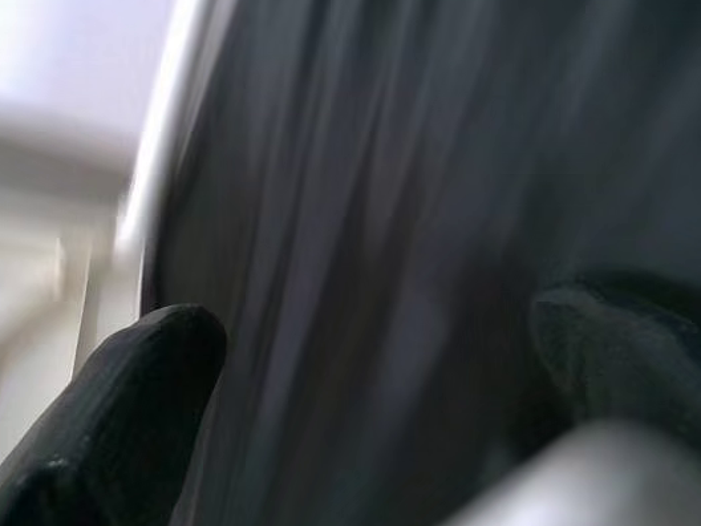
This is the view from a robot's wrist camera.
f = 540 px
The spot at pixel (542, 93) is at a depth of 11.2 cm.
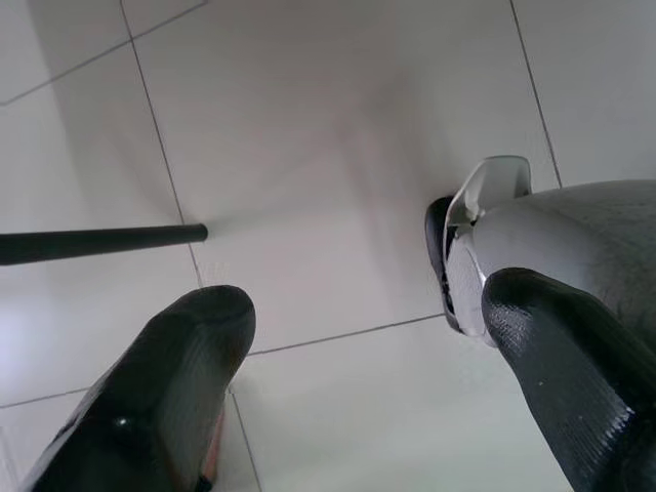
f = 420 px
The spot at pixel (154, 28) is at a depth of 66.8 cm.
